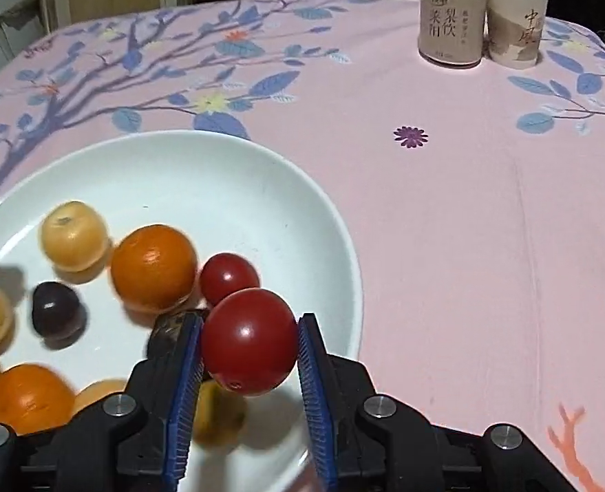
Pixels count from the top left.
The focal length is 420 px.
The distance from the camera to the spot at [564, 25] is 41.9 centimeters.
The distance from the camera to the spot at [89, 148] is 26.4 centimeters.
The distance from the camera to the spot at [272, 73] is 37.7 centimeters.
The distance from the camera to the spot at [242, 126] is 32.7 centimeters.
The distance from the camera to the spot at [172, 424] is 7.4 centimeters.
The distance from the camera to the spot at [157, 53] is 44.1 centimeters.
